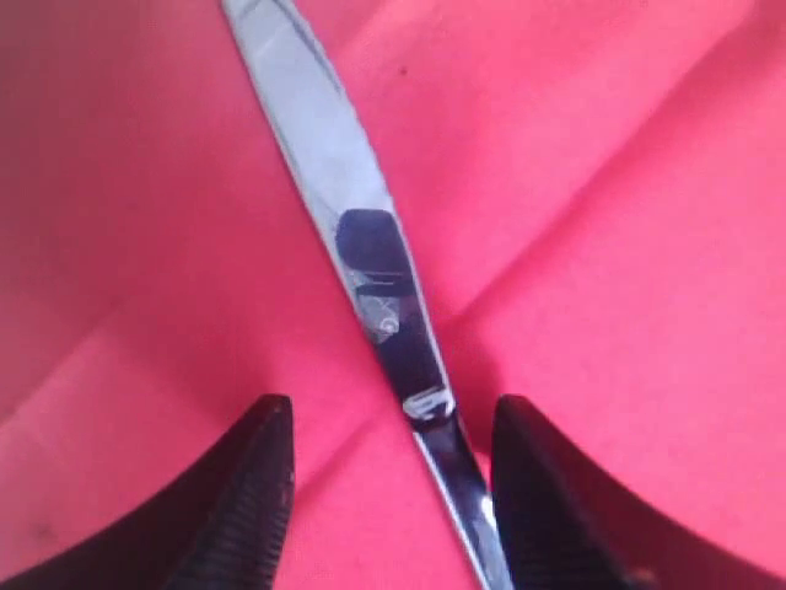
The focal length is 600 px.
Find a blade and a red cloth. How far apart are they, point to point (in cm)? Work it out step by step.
Blade: at (310, 111), depth ≈ 12.2 cm
Red cloth: at (582, 153), depth ≈ 11.7 cm
Gap in the image plane ≈ 5.4 cm
Depth gap = 12.2 - 11.7 = 0.5 cm
Straight-line distance = sqrt(gap in the image plane^2 + depth gap^2) = sqrt(5.4^2 + 0.5^2) = 5.4 cm
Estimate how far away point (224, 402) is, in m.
0.130
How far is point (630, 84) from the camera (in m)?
0.115
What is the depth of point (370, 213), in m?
0.122
